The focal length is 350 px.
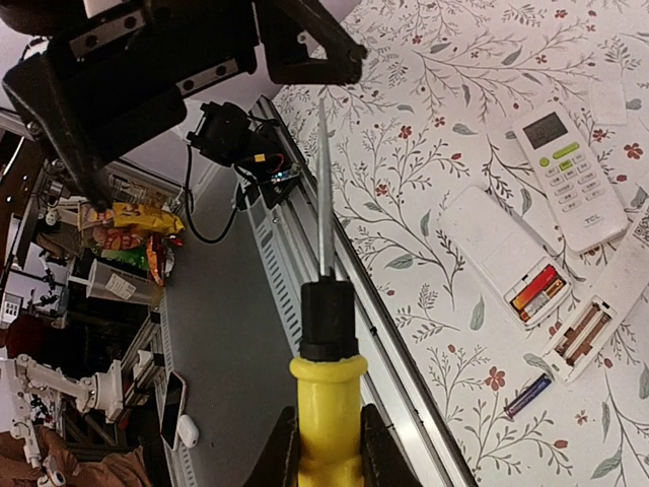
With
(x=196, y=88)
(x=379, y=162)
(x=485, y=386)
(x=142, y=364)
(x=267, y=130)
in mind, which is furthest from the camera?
(x=142, y=364)

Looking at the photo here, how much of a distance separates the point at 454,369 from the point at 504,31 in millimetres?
380

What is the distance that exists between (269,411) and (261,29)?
41.5cm

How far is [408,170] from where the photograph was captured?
0.373 m

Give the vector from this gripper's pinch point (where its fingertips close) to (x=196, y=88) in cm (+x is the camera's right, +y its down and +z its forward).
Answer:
(-7.1, -13.4, 7.1)

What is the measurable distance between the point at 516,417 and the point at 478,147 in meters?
0.253

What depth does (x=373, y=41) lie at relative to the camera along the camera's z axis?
1.617 ft

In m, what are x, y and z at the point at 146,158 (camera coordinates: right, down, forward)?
(-0.408, -0.188, 0.702)

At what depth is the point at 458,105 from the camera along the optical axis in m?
0.348

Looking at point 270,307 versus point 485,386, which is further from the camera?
point 270,307

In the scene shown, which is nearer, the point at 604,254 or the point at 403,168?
the point at 604,254

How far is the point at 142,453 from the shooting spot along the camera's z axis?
0.770 meters

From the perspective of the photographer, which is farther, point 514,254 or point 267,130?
point 267,130

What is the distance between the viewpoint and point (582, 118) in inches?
9.65

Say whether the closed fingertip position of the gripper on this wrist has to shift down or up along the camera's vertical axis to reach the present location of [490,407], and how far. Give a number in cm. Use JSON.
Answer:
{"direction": "down", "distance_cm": 8.3}

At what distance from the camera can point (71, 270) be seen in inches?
105.03

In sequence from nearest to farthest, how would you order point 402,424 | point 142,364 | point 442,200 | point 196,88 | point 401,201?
point 196,88
point 402,424
point 442,200
point 401,201
point 142,364

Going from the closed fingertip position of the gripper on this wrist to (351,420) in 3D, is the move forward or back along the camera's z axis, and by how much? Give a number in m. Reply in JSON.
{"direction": "back", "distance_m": 0.021}

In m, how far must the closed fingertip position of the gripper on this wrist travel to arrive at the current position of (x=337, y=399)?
0.027

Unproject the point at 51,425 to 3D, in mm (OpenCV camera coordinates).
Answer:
(-2292, 1532, 1966)

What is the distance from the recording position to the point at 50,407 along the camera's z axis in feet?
6.729

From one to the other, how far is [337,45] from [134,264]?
2.915 ft

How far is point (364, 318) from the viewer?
1.172 feet

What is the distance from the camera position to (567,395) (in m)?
0.201

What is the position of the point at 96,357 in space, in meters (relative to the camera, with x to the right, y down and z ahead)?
(-1.822, 0.920, 2.235)

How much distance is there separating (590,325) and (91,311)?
3.442 m

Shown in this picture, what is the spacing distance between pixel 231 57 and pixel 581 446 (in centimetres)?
35.0
